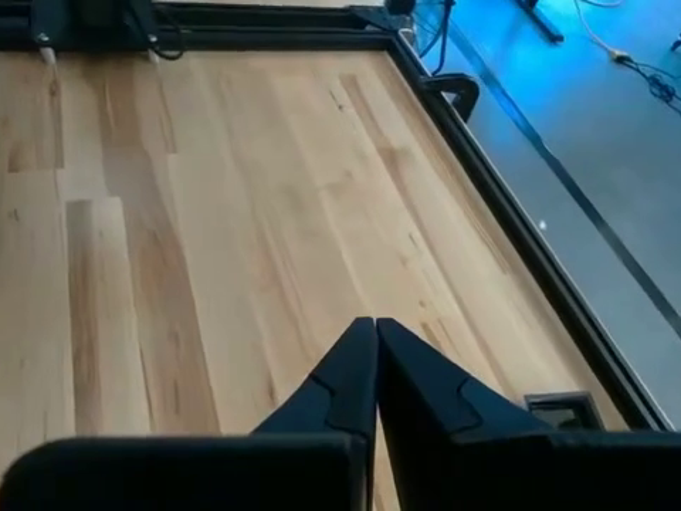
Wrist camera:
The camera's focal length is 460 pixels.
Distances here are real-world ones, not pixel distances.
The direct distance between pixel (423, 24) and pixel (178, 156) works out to 209.2 cm.
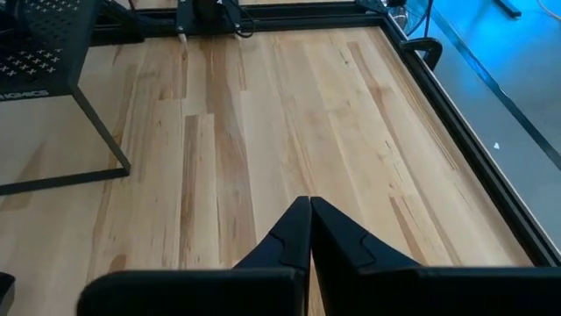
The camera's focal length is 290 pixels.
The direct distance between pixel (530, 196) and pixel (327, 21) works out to 150.2 cm.
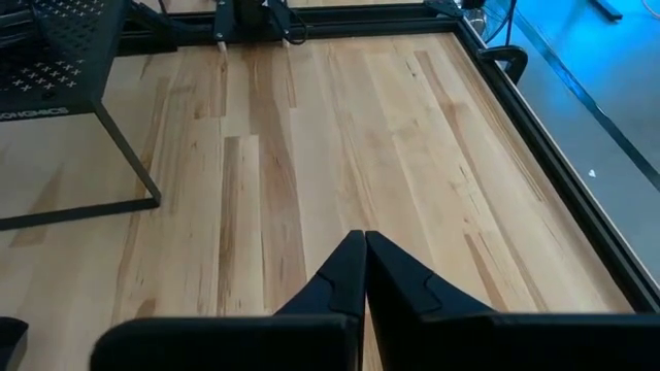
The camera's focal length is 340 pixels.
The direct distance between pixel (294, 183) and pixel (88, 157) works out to 26.3 cm.
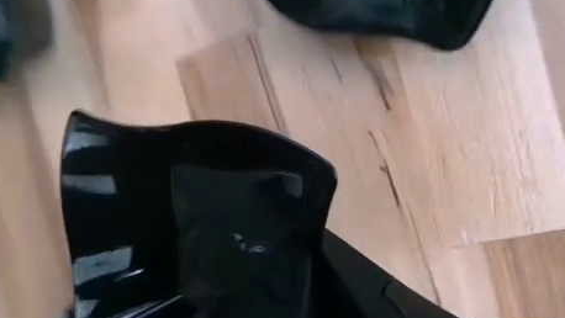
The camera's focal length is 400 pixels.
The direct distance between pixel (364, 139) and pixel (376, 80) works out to 2.2 cm.
